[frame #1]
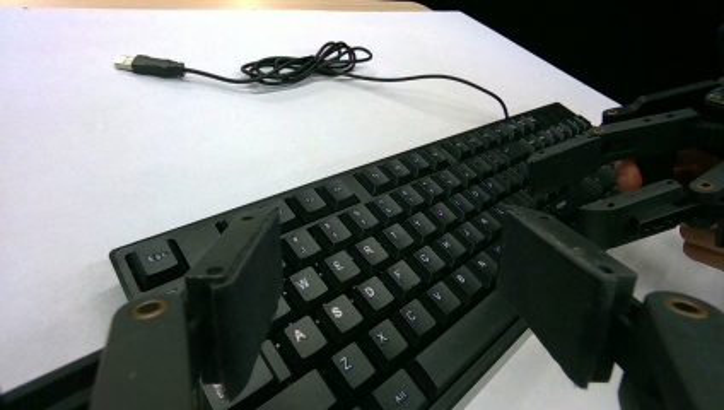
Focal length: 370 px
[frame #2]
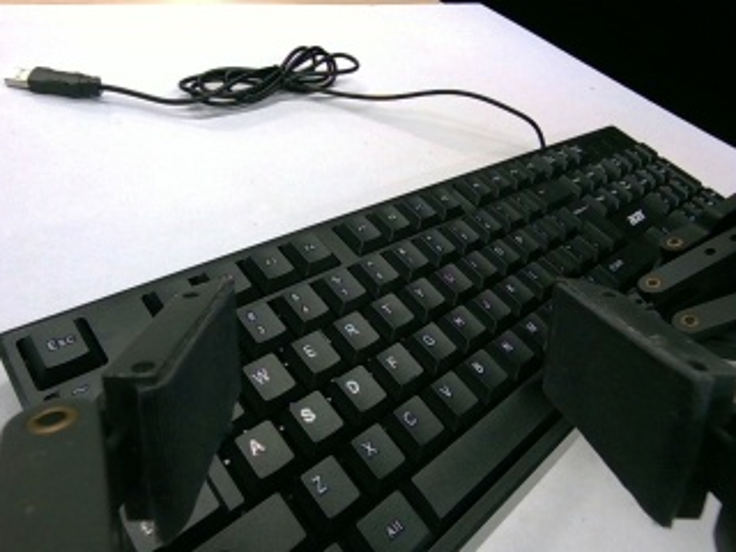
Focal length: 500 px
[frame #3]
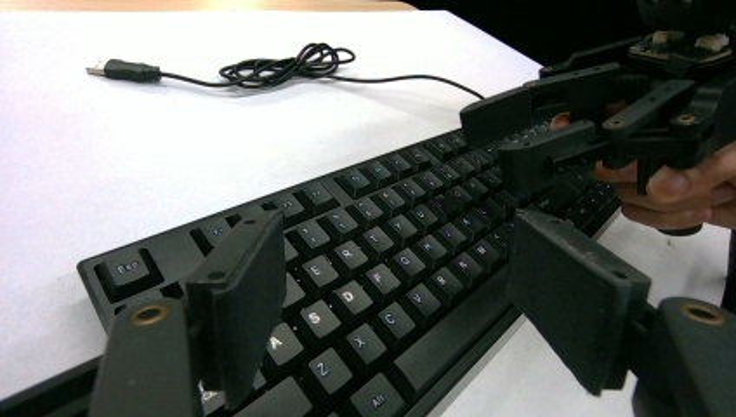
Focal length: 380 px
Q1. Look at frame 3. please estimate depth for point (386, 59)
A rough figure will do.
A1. ~420 mm

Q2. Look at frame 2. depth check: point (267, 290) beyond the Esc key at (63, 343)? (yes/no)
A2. Yes

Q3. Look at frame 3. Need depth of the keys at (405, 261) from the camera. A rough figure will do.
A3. ~189 mm

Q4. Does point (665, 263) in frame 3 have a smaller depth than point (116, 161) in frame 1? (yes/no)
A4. No

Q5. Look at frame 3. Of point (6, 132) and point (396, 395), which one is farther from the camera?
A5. Point (6, 132)

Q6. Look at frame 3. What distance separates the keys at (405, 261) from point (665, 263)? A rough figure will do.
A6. ~235 mm

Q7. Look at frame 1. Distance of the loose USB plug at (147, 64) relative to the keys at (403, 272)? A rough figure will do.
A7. ~239 mm

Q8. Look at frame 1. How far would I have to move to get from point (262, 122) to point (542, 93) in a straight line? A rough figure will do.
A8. ~365 mm

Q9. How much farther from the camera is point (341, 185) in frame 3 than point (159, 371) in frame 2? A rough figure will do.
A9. 152 mm

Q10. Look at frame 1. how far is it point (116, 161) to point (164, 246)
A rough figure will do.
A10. ~88 mm

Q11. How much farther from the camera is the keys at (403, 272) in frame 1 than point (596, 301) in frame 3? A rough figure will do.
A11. 106 mm

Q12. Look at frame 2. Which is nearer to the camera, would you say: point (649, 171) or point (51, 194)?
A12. Point (51, 194)

